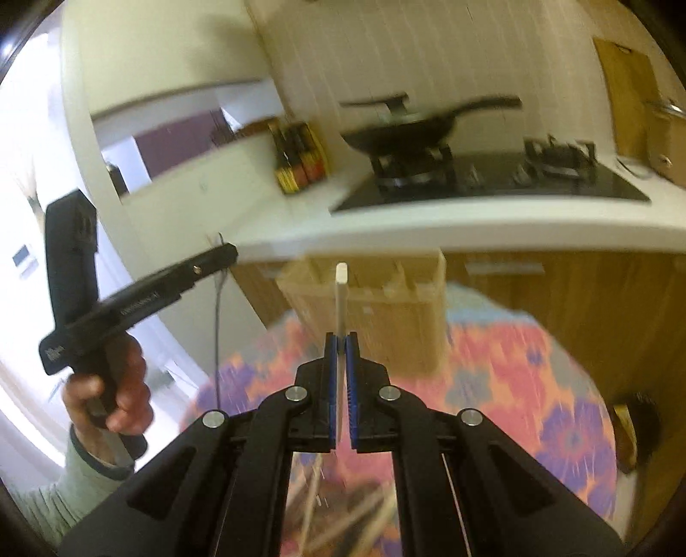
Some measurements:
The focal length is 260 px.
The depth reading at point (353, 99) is 32 inches.
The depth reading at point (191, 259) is 7 inches.
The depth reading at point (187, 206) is 24 inches.
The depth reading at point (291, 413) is 3 inches.
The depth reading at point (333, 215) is 22 inches.
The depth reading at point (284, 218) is 27 inches.
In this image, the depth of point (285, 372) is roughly 15 inches.
